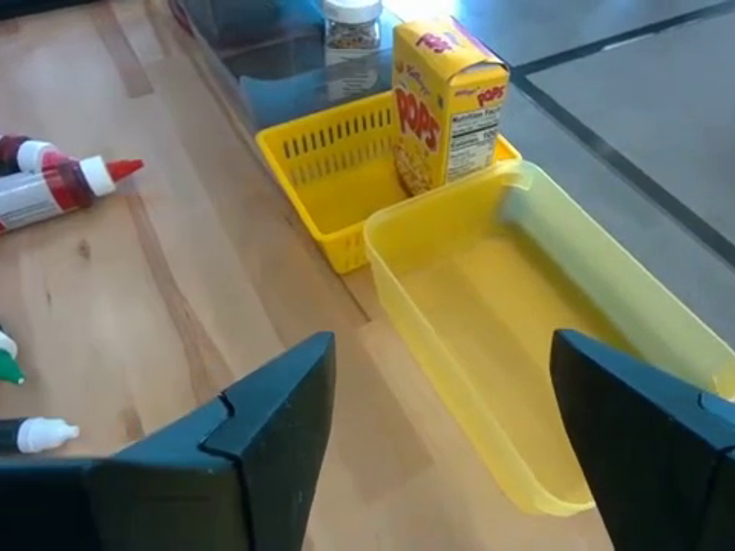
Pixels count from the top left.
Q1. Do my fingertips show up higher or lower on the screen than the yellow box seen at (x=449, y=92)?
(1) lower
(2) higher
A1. (1)

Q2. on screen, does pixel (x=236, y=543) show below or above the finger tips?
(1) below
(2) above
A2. (1)

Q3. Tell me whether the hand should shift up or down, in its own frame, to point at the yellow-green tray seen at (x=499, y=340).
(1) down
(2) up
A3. (1)

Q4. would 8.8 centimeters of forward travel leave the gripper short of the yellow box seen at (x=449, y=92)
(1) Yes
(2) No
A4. (1)

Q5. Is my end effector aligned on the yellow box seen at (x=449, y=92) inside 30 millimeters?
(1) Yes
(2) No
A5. (2)

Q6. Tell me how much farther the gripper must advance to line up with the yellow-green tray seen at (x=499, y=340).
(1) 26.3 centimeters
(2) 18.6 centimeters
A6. (2)

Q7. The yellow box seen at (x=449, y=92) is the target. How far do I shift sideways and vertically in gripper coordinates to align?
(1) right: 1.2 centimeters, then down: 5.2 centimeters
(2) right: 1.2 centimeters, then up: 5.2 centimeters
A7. (2)

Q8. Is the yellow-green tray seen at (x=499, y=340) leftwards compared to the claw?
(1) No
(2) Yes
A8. (1)

